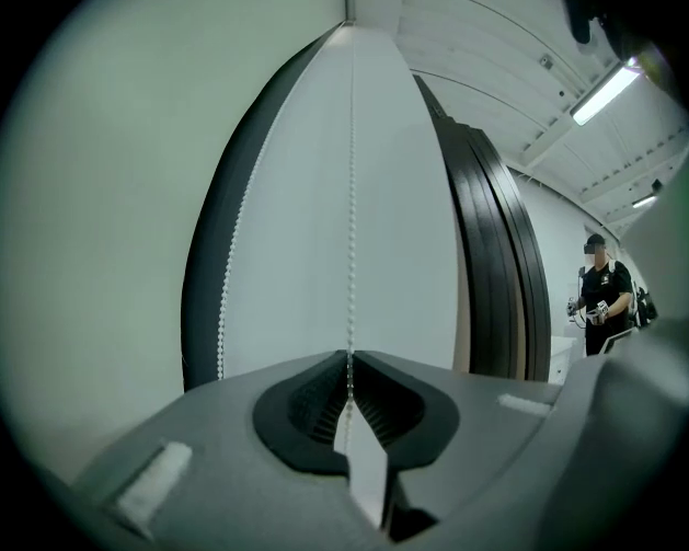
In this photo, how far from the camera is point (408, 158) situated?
18.5cm

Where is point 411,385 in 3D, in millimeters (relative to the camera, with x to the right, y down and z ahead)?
(30, 49, 64)

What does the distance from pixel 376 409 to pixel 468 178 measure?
523mm

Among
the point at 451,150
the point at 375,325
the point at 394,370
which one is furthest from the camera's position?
the point at 451,150

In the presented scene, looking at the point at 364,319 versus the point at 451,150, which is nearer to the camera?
the point at 364,319

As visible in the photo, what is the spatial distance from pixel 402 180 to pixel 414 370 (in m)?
0.203

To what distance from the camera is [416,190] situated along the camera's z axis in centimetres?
18.2

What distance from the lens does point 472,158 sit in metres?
0.355

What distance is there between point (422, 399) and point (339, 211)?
0.561 ft

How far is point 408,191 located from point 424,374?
191 millimetres

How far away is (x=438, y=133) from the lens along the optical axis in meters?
0.371

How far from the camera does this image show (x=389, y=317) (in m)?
0.163

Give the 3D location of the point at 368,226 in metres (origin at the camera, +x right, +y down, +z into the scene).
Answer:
(0.026, -0.054, 0.175)

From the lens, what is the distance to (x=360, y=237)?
17.2cm

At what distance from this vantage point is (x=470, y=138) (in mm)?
373

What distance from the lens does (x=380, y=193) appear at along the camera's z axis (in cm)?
18.0
